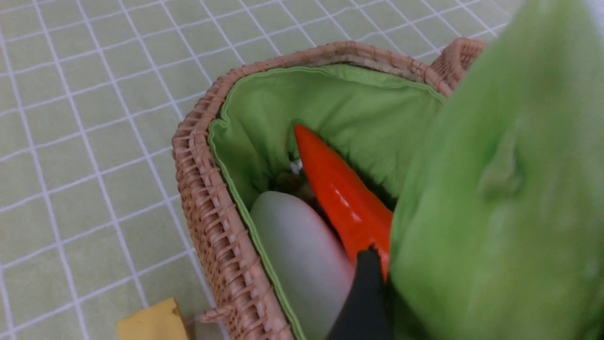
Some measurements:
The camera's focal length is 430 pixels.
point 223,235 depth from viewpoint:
19.0 cm
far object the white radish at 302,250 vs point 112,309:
point 112,309
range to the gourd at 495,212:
7.2 cm
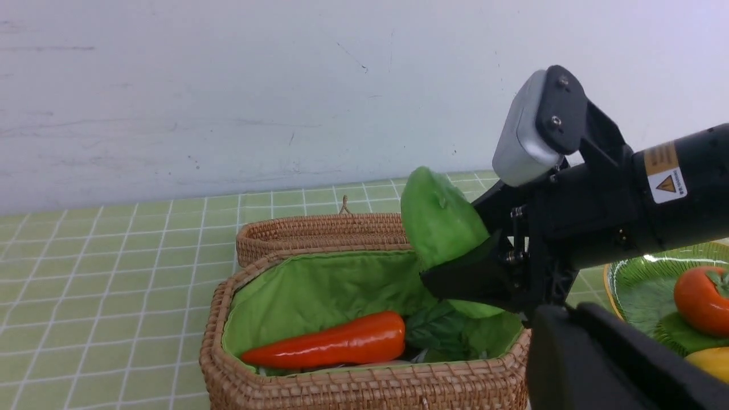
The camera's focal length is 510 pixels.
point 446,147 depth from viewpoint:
80.7 cm
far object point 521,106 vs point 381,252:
point 381,252
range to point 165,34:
61.3 cm
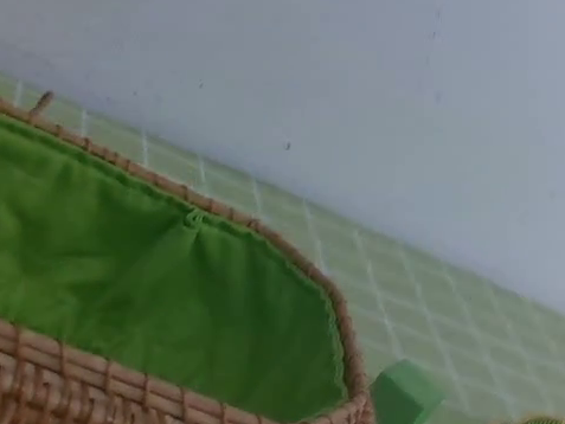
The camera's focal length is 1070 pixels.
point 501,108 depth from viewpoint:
86.1 cm
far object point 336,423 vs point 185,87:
point 185,87
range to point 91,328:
50.6 cm
